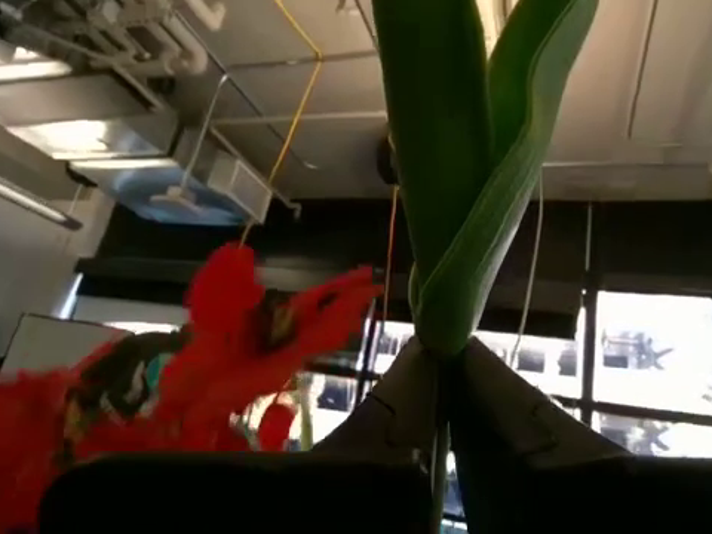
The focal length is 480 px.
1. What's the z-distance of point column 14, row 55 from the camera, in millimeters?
2782 millimeters
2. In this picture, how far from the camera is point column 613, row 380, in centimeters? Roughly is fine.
304 centimeters
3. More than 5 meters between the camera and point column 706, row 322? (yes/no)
No
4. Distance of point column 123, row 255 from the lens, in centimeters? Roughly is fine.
461 centimeters
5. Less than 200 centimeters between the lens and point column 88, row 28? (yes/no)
No
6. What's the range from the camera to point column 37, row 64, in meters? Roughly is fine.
2.82 meters
